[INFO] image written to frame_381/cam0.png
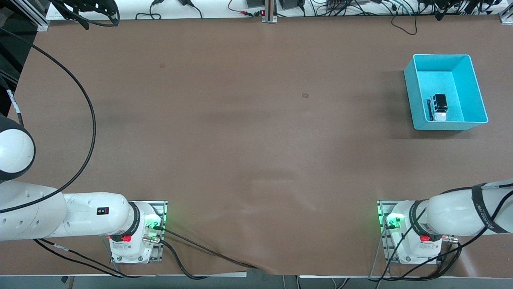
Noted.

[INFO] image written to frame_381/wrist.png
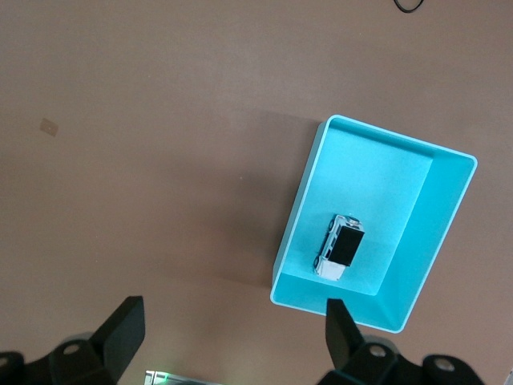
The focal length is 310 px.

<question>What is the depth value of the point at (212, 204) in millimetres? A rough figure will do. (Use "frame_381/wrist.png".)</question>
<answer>582</answer>
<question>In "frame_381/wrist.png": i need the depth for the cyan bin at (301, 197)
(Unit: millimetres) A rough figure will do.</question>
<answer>501</answer>
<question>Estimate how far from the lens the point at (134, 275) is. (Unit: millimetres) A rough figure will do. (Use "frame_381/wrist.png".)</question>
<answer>616</answer>
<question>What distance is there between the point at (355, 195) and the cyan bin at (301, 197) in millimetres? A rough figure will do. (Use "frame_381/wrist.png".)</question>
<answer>135</answer>
